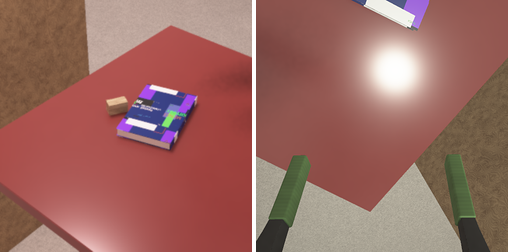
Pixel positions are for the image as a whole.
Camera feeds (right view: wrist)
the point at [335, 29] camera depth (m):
0.315
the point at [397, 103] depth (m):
0.370
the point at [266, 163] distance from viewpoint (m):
1.318
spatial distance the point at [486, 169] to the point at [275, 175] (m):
1.141
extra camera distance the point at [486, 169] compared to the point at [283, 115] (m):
0.373
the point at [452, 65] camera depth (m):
0.362
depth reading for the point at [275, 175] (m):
1.357
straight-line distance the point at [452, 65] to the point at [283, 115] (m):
0.268
